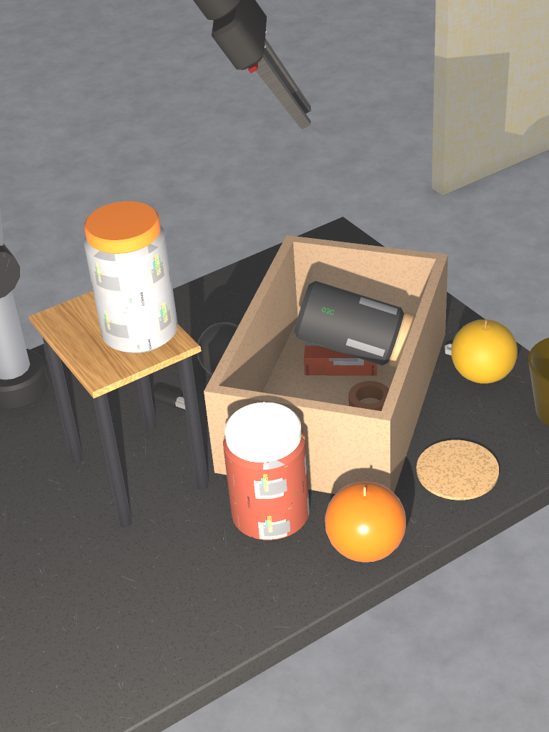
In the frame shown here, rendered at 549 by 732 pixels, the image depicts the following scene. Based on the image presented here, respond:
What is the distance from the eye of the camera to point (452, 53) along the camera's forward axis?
2.79m

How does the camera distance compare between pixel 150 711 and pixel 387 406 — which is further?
pixel 387 406

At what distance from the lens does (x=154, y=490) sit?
1346 mm

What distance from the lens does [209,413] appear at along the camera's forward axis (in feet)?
4.27

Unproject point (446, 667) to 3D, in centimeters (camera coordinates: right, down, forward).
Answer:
(27.4, 48.1, 195.2)

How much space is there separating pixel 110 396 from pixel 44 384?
0.267 ft

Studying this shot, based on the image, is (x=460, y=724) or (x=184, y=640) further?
(x=460, y=724)

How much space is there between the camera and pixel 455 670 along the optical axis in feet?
6.38

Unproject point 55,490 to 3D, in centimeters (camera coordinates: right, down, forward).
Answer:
(-24.3, 13.7, 135.5)

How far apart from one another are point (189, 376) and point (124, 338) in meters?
0.09

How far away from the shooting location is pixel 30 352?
1492mm

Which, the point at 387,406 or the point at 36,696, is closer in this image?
the point at 36,696

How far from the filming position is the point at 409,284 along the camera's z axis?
1.48 m

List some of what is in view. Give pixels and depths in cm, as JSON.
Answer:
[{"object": "coaster", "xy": [457, 470], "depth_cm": 133.5}]

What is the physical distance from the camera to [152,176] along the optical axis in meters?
3.19

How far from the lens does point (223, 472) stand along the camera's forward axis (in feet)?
4.45

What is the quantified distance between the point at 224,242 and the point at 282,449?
1773 millimetres

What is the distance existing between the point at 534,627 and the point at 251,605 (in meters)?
0.93
